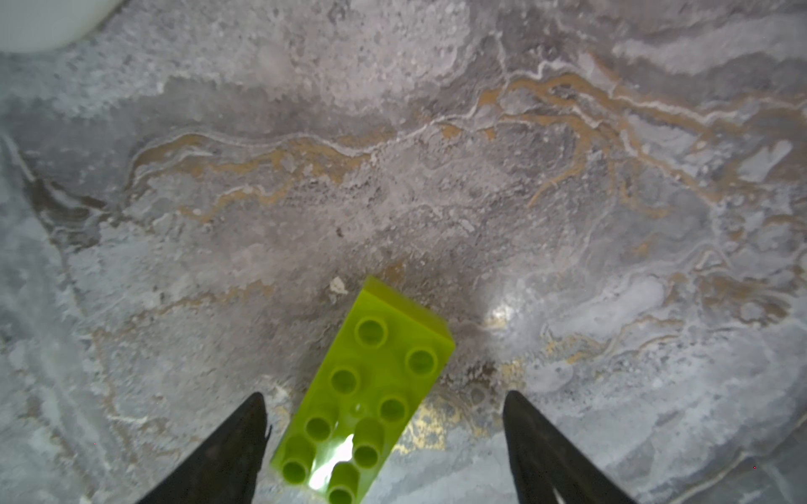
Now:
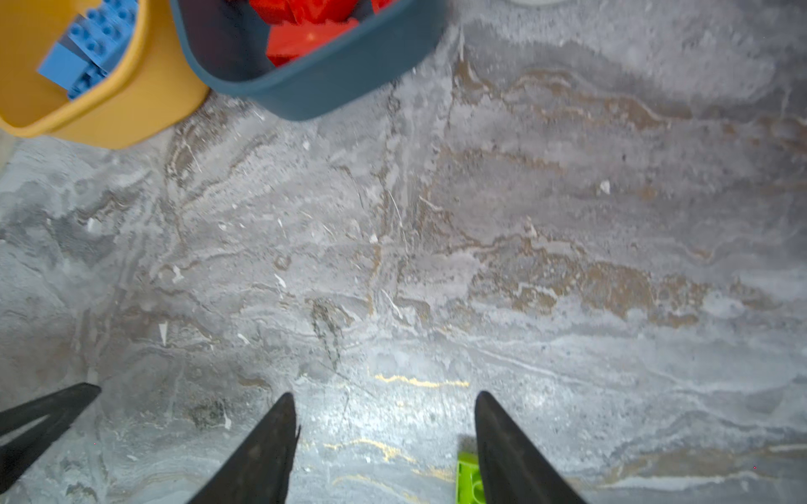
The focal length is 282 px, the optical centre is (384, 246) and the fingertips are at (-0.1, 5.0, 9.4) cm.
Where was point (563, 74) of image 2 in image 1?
[190, 140]
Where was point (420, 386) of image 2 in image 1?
out of view
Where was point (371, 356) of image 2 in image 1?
out of view
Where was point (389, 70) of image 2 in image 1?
out of view
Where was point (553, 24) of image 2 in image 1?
[131, 59]
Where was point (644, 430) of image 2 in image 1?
out of view
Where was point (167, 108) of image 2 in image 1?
out of view
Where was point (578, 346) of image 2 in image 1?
out of view
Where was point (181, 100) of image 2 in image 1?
out of view
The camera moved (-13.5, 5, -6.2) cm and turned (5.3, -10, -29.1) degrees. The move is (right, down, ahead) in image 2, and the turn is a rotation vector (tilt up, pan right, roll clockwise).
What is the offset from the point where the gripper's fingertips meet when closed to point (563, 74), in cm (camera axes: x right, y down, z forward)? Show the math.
In image 1: (190, 140)
Lens distortion: small
Corrected for the turn = (190, 140) rotated by (-5.3, 10, 29.1) degrees = (318, 115)
Disparity in x = 318 - 563 = -245 px
Pixels from centre = 318 - 384 = -66 px
Depth = (focal length · move right - pixels from centre · move ahead) / disparity = (282 · (-13.5) - (-66) · (-6.2)) / (-245) = (-3807 - 409.2) / (-245) = -4216.2 / (-245) = 17.2 cm
Right of the camera ≈ 11.0 cm
Down from the camera ≈ -9.9 cm
From the fingertips = (right, down, depth) - fingertips = (11.0, -9.9, 17.2) - (-0.1, 5.0, 9.4) = (11.1, -14.9, 7.8) cm
Would the fingertips close on that exact spot? no
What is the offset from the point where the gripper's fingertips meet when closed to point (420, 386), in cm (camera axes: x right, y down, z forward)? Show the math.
In image 1: out of view, so can't triangulate
Depth ≈ 18.7 cm
Right of the camera ≈ 2.4 cm
Down from the camera ≈ 8.7 cm
From the fingertips = (right, down, depth) - fingertips = (2.4, 8.7, 18.7) - (-0.1, 5.0, 9.4) = (2.5, 3.7, 9.3) cm
Would the fingertips close on that exact spot? no
